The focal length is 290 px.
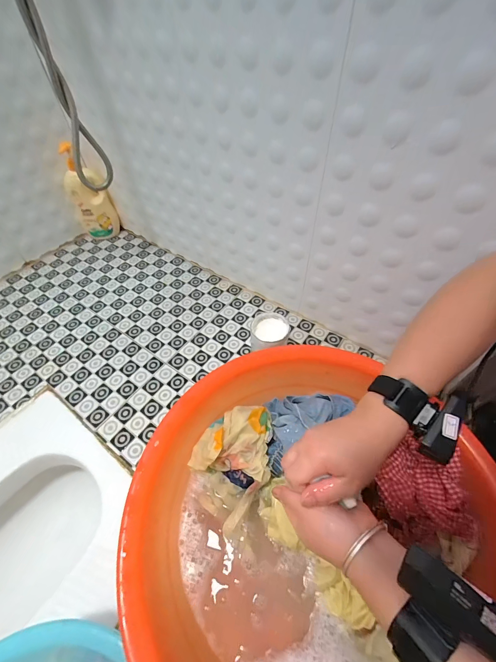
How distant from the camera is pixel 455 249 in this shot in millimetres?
409

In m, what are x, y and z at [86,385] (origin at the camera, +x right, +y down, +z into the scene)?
(-0.345, 0.117, 0.612)

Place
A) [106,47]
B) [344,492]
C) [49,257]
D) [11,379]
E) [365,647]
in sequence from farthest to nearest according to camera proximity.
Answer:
[49,257]
[11,379]
[106,47]
[365,647]
[344,492]

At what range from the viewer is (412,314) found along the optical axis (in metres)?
0.51

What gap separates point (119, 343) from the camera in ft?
2.22

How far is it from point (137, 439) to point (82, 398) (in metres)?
0.16

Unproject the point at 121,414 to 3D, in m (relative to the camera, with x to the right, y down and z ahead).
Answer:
(-0.251, 0.165, 0.570)

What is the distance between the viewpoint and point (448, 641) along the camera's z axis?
8.33 inches

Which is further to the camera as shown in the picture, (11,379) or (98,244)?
(98,244)

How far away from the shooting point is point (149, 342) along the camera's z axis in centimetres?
67.8

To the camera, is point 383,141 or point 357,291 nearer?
point 383,141

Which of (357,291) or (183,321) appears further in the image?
(183,321)

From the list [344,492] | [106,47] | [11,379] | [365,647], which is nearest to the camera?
[344,492]

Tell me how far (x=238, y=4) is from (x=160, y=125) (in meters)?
0.27

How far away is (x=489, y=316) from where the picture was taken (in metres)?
0.27

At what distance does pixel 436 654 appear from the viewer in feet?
0.69

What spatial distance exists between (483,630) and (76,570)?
49.5 centimetres

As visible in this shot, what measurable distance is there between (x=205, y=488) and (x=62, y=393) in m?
0.38

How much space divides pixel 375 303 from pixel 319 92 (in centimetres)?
34.5

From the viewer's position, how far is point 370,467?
0.945 feet

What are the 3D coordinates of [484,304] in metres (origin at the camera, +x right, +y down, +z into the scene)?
(0.225, -0.025, 0.273)

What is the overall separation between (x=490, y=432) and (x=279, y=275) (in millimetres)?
497

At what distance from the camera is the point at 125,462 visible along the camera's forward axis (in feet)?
1.69
